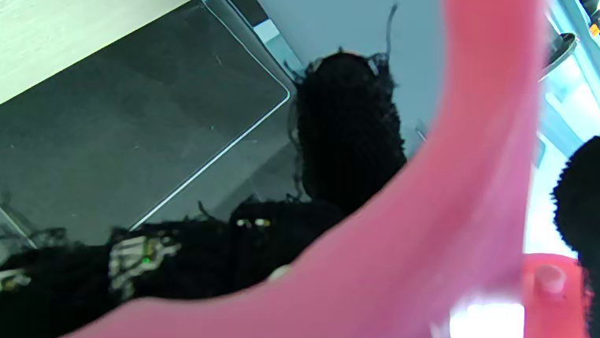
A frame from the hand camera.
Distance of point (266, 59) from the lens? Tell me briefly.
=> Along the camera's viewing axis, point (266, 59) is 56.9 centimeters out.
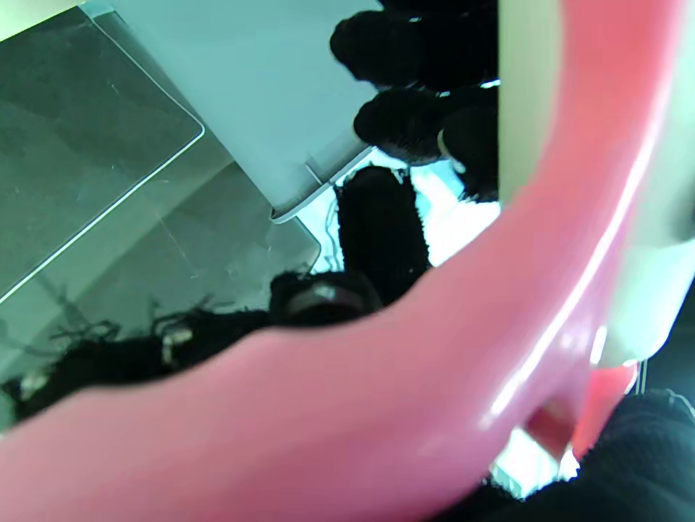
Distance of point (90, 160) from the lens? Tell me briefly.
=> Along the camera's viewing axis, point (90, 160) is 42.4 centimeters out.
